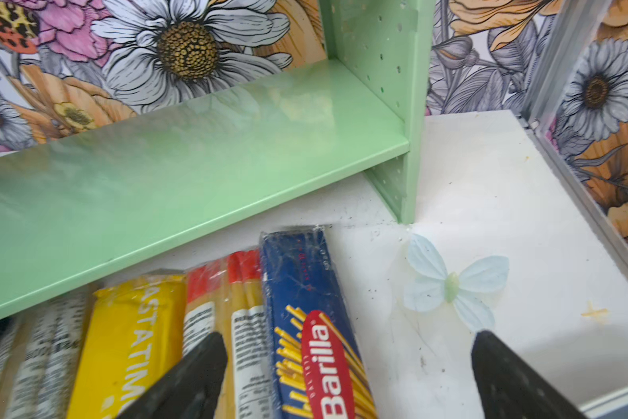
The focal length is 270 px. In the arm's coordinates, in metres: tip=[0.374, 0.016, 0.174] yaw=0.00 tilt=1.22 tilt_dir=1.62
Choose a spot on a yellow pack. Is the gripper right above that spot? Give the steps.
Yellow pack: at (132, 348)
Going straight down, the gripper lands at: (368, 403)
Error right in the picture ≈ -0.206 m
Error up in the picture ≈ 0.041 m
Picture right, in the arm's axes = (cos(yaw), sin(yaw)) = (cos(0.00), sin(0.00)) = (1.000, 0.000)
Picture up, in the arm's axes = (-sin(yaw), cos(yaw)) = (0.000, 1.000)
Move = error right * picture right + error up * picture up = -0.206 * (1.000, 0.000) + 0.041 * (0.000, 1.000) = (-0.206, 0.041) m
New position = tip + move = (0.374, 0.016) + (-0.206, 0.041) = (0.168, 0.057) m
Distance to move = sqrt((-0.206)^2 + 0.041^2) = 0.210 m
Lined up (within 0.02 m)? 0.210 >= 0.02, so no
